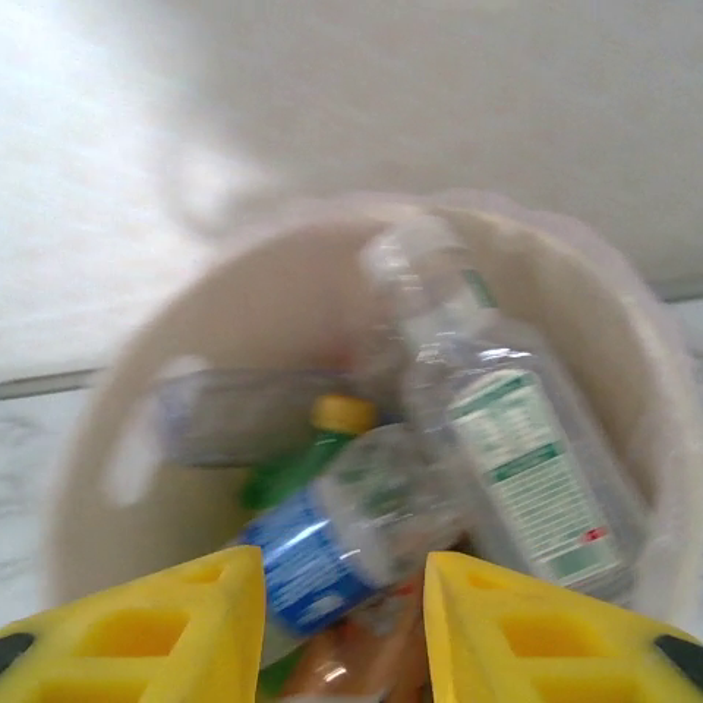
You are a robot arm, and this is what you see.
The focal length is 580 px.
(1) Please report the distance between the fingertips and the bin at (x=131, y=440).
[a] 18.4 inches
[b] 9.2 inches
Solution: [b] 9.2 inches
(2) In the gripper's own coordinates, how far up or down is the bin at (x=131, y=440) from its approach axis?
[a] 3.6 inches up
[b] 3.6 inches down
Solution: [b] 3.6 inches down
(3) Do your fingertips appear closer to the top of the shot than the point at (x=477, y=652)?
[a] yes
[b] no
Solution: [a] yes
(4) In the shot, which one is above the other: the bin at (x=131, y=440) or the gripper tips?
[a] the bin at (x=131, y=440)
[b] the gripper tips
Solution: [a] the bin at (x=131, y=440)
